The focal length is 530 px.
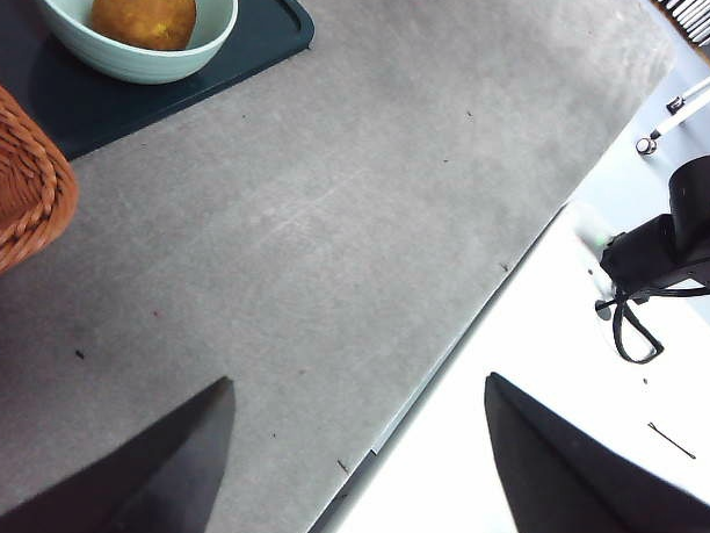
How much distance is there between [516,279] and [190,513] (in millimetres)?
385

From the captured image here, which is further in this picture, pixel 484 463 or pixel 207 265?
pixel 484 463

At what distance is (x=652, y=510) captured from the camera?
70mm

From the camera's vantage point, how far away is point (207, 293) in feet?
1.048

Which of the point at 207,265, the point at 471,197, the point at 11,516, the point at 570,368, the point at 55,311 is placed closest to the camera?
the point at 11,516

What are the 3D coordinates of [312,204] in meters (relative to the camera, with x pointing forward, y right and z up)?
(0.380, -0.031, 0.045)

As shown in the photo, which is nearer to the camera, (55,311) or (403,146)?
(55,311)

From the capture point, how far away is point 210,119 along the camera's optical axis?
1.217 feet

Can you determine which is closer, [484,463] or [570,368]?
[484,463]

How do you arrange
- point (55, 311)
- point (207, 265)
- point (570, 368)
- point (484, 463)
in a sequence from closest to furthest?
point (55, 311) → point (207, 265) → point (484, 463) → point (570, 368)

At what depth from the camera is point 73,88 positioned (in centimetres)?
33.0

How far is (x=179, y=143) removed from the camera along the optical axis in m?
0.352

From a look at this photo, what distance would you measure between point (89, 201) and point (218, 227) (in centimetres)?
7.4

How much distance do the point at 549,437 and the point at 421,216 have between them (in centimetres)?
34.2

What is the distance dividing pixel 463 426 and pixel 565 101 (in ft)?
1.340

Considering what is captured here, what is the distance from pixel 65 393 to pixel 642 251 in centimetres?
44.9

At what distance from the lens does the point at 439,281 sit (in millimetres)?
406

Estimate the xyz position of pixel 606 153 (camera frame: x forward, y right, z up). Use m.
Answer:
(0.588, 0.281, 0.126)

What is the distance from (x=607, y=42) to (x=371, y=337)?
0.583 m

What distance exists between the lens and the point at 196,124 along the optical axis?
36.4 cm

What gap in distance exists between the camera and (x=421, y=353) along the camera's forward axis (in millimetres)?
372

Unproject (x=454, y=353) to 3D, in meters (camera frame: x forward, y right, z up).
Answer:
(0.386, 0.073, -0.064)

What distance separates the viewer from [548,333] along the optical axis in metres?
0.435
